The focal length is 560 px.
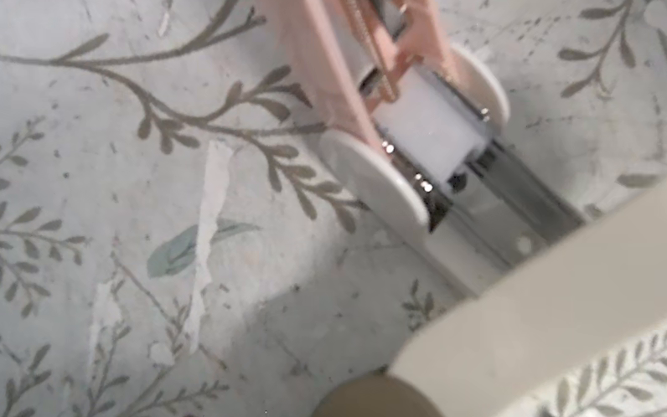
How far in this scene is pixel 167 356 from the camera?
0.12 m

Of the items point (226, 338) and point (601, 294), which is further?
point (226, 338)

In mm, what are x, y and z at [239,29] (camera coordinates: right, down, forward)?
(-22, -38, 126)

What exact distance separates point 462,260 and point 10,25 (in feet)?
0.36

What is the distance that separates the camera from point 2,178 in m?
0.12

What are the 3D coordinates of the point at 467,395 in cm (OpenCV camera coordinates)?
(2.0, 2.6, 8.5)

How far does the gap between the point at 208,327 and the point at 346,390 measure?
4.0cm

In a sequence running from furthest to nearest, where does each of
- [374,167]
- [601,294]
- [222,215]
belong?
[222,215]
[374,167]
[601,294]

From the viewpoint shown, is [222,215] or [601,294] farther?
[222,215]

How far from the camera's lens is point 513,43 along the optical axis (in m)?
0.13

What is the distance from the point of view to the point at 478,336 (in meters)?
0.09

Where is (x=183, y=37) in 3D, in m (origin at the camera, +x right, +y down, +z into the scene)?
(-0.034, -0.036, 0.125)

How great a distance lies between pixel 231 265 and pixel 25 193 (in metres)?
0.05

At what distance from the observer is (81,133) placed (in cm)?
12.0

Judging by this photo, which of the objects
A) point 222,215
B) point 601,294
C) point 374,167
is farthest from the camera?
point 222,215

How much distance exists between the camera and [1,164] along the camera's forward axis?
0.12 metres

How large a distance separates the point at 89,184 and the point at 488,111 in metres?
0.08

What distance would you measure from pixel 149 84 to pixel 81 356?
0.183 ft

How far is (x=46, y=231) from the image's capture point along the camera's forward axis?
11.6 centimetres

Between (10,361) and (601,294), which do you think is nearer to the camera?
(601,294)

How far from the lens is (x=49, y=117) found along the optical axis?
0.12 metres

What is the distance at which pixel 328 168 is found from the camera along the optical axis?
0.12 metres

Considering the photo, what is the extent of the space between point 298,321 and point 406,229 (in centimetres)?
2.9
